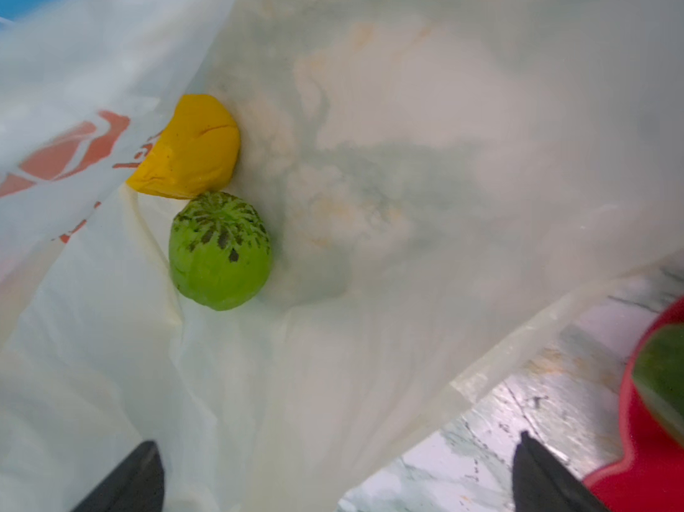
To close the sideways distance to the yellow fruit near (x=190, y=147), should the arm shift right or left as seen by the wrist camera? Left.
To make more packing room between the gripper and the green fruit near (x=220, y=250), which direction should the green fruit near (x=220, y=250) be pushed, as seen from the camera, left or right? Left.
